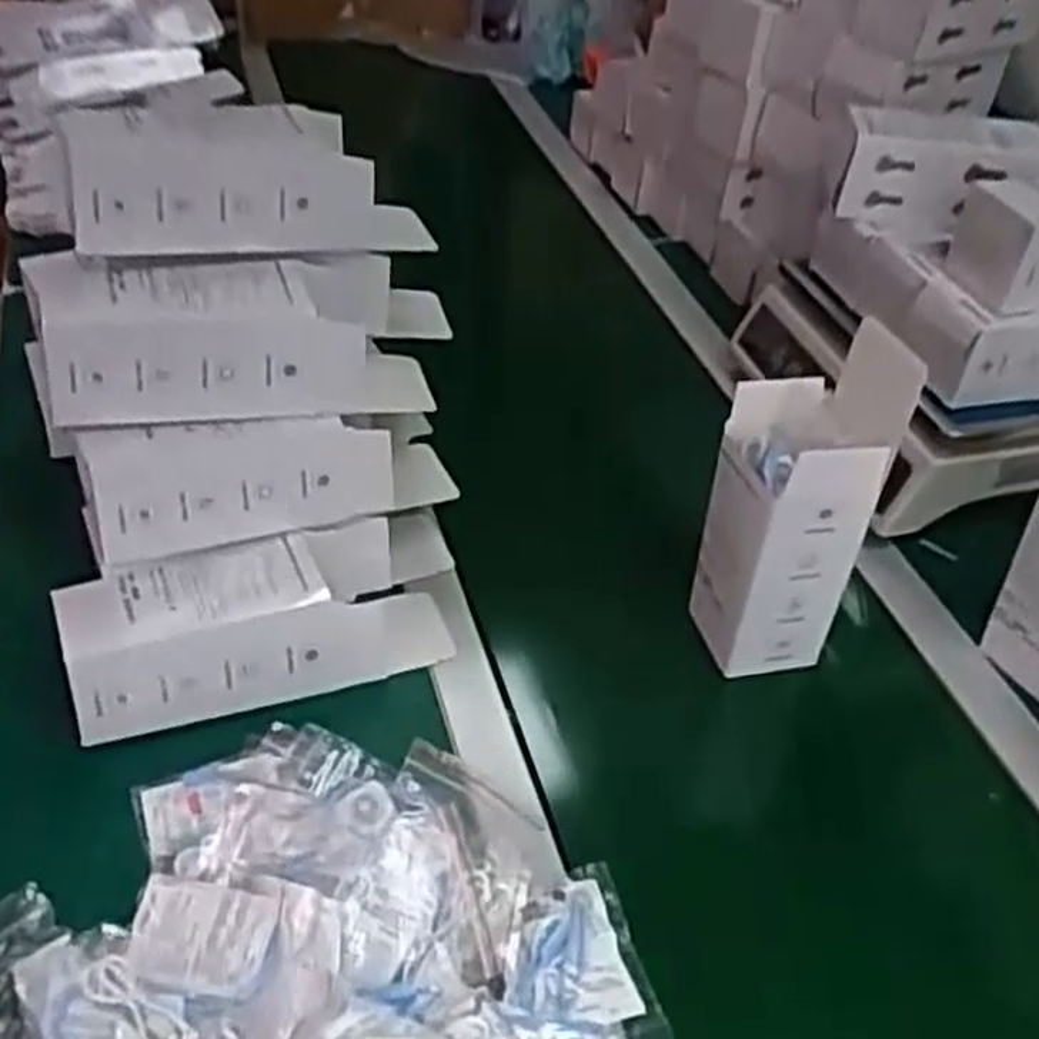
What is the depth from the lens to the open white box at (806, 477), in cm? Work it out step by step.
Edge pixels: (865, 319), (727, 679)
Actual size parallel to the image plane ≈ 25.4 cm
Size in the image = √((865 - 727)² + (679 - 319)²) = 386 px
Focal length ≈ 1090 px
Distance from the camera = focal length · actual size / size in the image = 1090 · 25.4 / 386 = 71.7 cm
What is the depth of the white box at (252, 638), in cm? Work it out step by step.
Edge pixels: (67, 677), (430, 596)
Actual size parallel to the image plane ≈ 24.5 cm
Size in the image = √((430 - 67)² + (677 - 596)²) = 372 px
Distance from the camera = focal length · actual size / size in the image = 1090 · 24.5 / 372 = 71.8 cm
